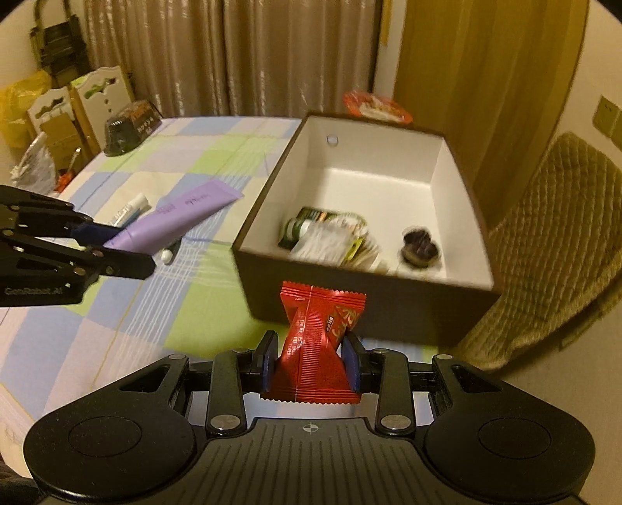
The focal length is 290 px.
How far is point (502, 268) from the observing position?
714mm

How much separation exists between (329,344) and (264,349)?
0.03 m

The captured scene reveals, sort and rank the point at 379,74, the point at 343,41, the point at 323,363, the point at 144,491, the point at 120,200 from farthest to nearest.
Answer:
the point at 343,41
the point at 379,74
the point at 120,200
the point at 323,363
the point at 144,491

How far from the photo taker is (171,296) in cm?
34.8

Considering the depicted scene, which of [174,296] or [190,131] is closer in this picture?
[174,296]

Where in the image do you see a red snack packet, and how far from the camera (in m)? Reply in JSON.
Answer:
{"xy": [321, 338], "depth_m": 0.132}

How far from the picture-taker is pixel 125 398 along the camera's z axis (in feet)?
0.19

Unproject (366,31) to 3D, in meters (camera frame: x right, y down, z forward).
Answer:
(0.273, -1.145, 1.030)

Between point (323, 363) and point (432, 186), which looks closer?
point (323, 363)

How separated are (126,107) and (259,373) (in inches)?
33.31

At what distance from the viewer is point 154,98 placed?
4.687ft

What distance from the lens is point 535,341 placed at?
50.7cm

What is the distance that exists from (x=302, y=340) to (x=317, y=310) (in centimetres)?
1.9

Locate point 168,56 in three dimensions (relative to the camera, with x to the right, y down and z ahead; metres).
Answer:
(-0.825, -1.241, 1.204)

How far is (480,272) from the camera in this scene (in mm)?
266

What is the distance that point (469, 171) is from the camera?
741 millimetres

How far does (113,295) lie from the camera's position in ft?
1.12

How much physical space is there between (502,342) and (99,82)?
1840 millimetres
